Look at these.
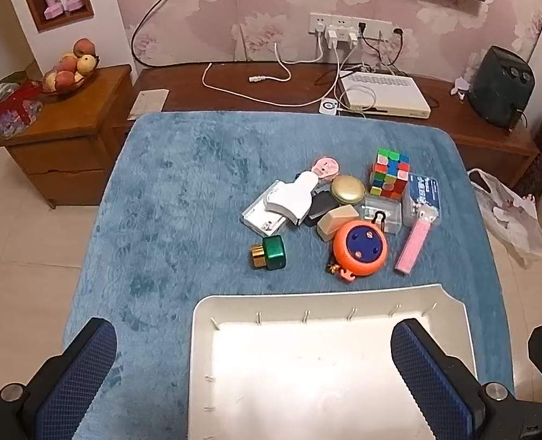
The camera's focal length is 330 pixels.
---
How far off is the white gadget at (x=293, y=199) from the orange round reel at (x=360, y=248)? About 0.114 m
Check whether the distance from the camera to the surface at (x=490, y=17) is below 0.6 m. No
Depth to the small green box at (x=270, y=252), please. About 0.424 m
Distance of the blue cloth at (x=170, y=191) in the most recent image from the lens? About 0.516 m
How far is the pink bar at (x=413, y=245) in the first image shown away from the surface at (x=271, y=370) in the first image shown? About 0.256 m
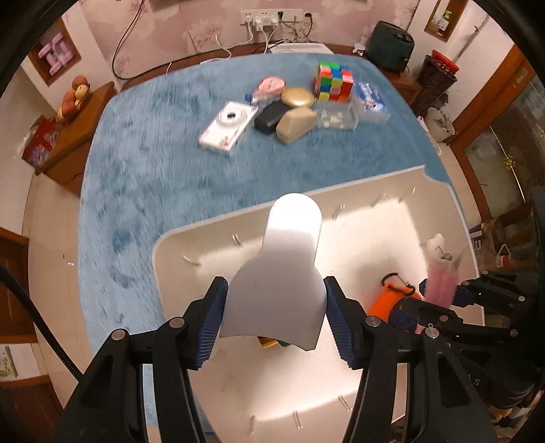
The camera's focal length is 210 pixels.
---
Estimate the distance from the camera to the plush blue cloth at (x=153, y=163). About 0.264 m
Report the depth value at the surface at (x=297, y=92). About 0.288 m
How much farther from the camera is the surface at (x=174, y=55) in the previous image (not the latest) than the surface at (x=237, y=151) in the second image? 0.960 m
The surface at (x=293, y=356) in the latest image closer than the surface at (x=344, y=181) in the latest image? Yes
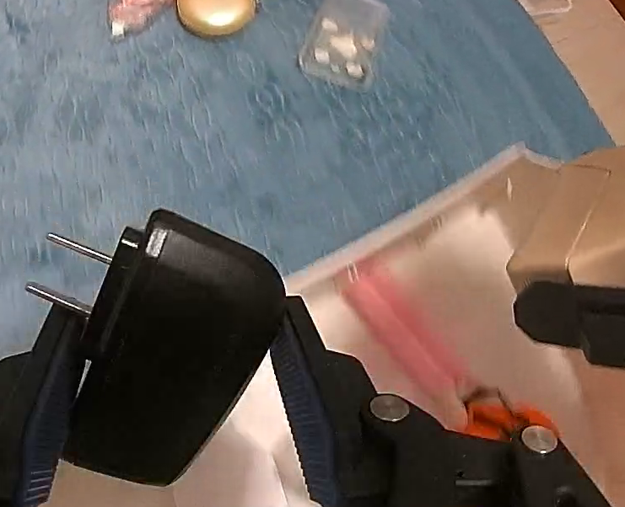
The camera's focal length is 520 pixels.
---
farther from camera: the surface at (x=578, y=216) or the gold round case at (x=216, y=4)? The gold round case at (x=216, y=4)
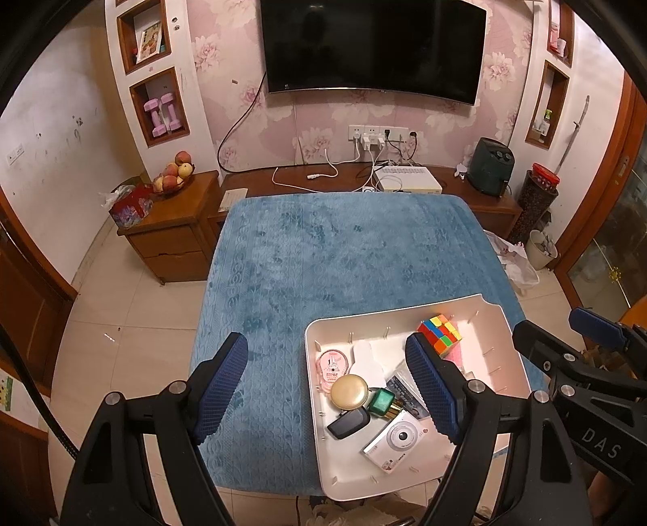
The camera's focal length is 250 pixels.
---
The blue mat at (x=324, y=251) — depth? About 0.515 m
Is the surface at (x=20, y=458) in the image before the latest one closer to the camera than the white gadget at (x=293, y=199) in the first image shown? Yes
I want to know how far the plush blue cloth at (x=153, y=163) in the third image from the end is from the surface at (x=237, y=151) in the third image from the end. About 0.130 m
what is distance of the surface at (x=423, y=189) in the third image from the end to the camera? About 0.213 m
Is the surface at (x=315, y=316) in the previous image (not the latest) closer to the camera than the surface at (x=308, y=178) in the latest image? Yes
